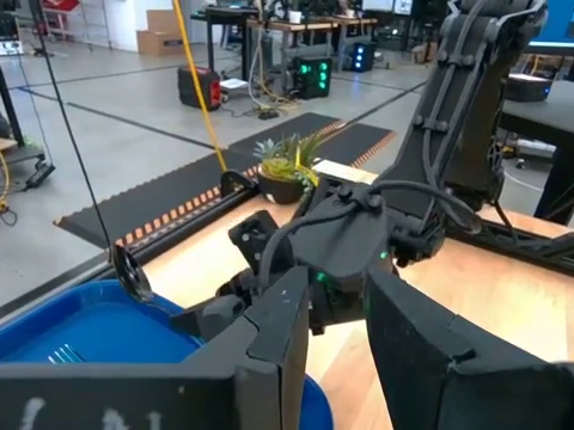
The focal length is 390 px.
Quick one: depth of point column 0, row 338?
41.2 cm.
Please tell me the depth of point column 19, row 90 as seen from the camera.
404.5 cm.
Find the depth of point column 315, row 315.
32.3 cm.
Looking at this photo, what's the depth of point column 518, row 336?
46.4 cm.
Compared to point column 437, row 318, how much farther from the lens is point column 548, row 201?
80.3 cm.
